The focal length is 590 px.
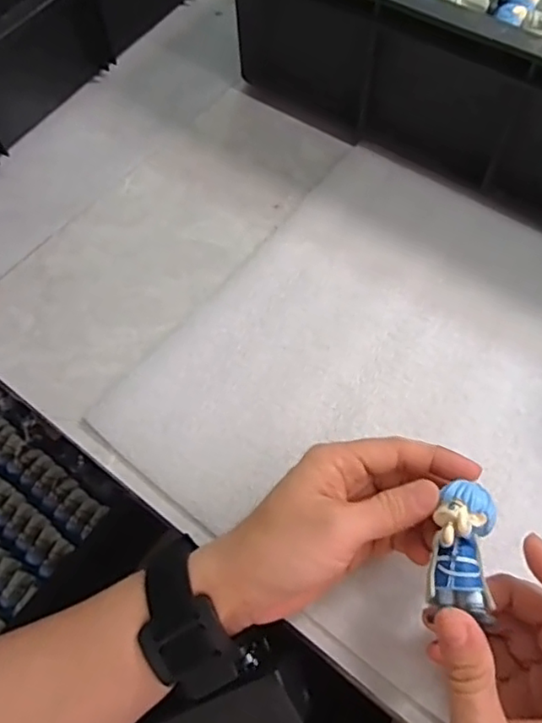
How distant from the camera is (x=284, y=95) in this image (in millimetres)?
459

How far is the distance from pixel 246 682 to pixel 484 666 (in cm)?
11.2

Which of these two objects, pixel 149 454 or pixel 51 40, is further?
pixel 51 40

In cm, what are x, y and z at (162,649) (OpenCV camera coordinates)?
(-4.7, 12.5, 27.2)

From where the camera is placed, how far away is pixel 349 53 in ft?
1.249

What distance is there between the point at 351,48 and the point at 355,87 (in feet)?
0.085

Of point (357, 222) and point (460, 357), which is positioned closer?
point (460, 357)

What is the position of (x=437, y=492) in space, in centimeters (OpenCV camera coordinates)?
(8.0, 6.2, 28.3)

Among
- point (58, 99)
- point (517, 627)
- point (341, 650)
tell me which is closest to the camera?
point (517, 627)

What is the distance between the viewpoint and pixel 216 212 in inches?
16.84

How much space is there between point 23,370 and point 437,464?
256 millimetres

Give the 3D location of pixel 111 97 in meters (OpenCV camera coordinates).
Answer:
(-0.133, -0.223, 0.483)

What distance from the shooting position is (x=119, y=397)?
0.362m

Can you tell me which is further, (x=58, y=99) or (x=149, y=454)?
(x=58, y=99)

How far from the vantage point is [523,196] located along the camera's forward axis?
400mm

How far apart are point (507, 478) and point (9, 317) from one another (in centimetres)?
32.7

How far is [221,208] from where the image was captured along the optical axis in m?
0.428

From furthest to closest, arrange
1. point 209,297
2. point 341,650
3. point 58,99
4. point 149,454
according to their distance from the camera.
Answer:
point 58,99, point 209,297, point 149,454, point 341,650

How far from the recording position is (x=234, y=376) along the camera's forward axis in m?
0.364

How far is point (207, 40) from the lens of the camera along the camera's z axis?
1.686ft

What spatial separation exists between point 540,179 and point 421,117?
0.094 m

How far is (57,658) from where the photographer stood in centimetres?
28.0

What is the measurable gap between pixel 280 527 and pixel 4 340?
22.9cm
